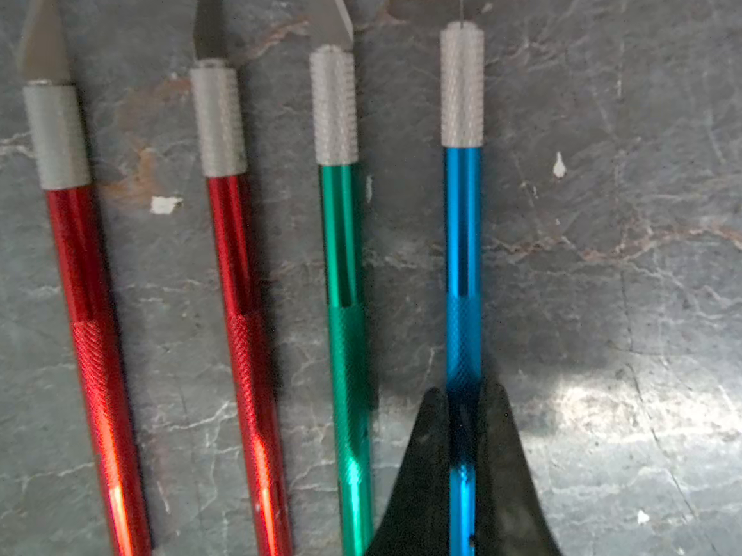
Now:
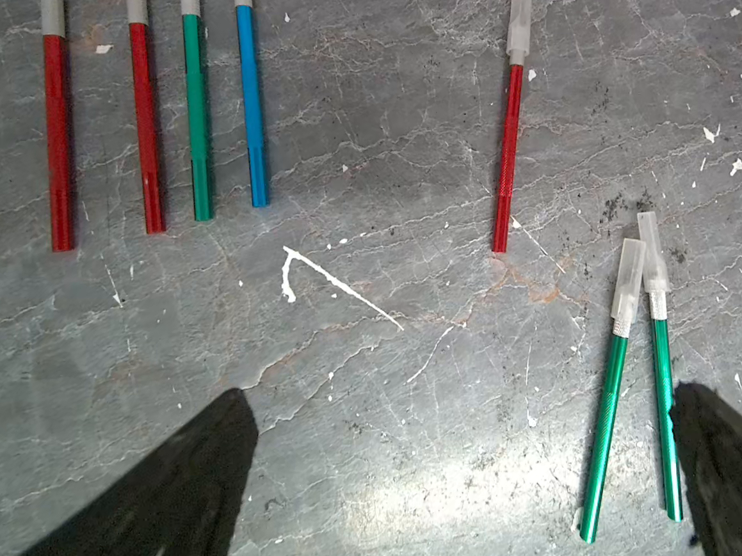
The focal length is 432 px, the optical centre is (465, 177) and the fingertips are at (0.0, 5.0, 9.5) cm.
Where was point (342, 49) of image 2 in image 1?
[688, 261]
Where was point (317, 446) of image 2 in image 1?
out of view
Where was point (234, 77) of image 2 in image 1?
[426, 298]
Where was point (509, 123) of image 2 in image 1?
out of view
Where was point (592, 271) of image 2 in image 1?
out of view
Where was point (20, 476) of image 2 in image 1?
out of view
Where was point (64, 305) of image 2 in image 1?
out of view
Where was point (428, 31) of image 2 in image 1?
out of view
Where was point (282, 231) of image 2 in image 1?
out of view
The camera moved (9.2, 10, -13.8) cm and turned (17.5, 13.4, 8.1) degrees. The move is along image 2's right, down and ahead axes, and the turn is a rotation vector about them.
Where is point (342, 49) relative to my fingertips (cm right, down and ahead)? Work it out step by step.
In image 1: (688, 261)
Lens distortion: small
Corrected for the turn = (688, 261) rotated by (-17.5, -13.4, -8.1) degrees = (605, 369)
Disparity in y = 369 − 49 = 320 px
Pixels from centre = 369 − 177 = 192 px
Depth = (focal length × move down − pixels from centre × move ahead) / disparity = (432 × 10 − 192 × (-13.8)) / 320 = (4320 − (-2649.6)) / 320 = 6969.6 / 320 = 21.8 cm
Right of the camera ≈ -6.2 cm
Down from the camera ≈ -6.0 cm
From the fingertips = (right, down, depth) − fingertips = (-6.2, -6.0, 21.8) − (0.0, 5.0, 9.5) = (-6.2, -11.0, 12.3) cm
Is that point where the fingertips would close? no
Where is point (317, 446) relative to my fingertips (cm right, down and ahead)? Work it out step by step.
In image 1: out of view, so can't triangulate
Depth by eye ≈ 20.3 cm
Right of the camera ≈ -7.0 cm
Down from the camera ≈ 11.9 cm
From the fingertips = (right, down, depth) − fingertips = (-7.0, 11.9, 20.3) − (0.0, 5.0, 9.5) = (-7.0, 6.9, 10.8) cm
Is that point where the fingertips would close? no
